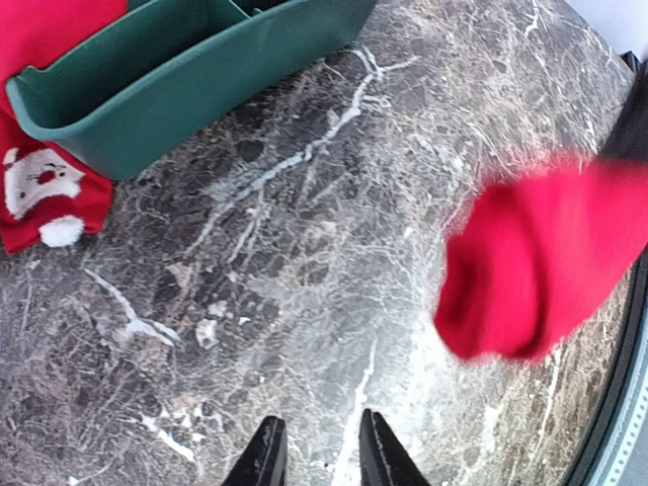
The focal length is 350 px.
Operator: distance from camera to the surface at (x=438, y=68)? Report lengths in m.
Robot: Estimated at 0.249 metres.
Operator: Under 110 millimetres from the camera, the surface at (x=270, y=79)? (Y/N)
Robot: N
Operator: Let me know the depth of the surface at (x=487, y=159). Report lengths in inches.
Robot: About 9.5 inches.
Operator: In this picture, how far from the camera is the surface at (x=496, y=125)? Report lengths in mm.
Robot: Looks like 250 millimetres.
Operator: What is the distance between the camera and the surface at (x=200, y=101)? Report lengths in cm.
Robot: Close to 16.5 centimetres.
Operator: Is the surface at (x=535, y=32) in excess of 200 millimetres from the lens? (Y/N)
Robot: Y
